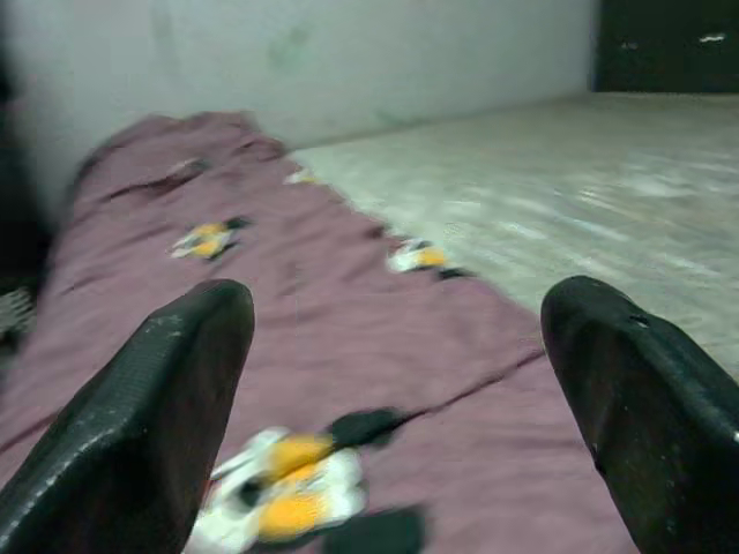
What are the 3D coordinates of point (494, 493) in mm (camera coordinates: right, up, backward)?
(61, -108, -235)

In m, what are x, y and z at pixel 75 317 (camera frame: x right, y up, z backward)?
(-0.334, -0.045, -0.524)

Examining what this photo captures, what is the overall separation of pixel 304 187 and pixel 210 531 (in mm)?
701

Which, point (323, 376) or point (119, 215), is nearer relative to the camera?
point (323, 376)

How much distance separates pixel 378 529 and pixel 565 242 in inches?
17.60

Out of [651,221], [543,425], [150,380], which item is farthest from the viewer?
[651,221]

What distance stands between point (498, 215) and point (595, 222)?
5.11 inches

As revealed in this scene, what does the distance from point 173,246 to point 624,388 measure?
27.47 inches

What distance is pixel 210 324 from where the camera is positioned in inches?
3.10

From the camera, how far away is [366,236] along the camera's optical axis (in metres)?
0.61

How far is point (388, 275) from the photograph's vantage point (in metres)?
0.50

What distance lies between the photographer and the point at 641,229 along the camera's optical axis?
0.58 m

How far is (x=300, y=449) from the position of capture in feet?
0.93

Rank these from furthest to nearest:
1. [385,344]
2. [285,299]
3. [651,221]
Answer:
[651,221]
[285,299]
[385,344]

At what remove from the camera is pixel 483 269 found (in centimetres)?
53.6

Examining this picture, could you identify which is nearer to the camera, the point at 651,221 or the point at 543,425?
the point at 543,425

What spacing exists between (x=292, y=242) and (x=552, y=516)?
18.62 inches

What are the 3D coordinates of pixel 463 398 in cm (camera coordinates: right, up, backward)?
(5.9, -7.8, -30.3)

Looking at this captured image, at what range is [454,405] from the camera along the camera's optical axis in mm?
298

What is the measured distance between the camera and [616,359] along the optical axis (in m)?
0.07

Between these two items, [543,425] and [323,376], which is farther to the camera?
[323,376]

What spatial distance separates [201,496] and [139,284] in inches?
22.38

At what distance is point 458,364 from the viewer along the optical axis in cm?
33.5
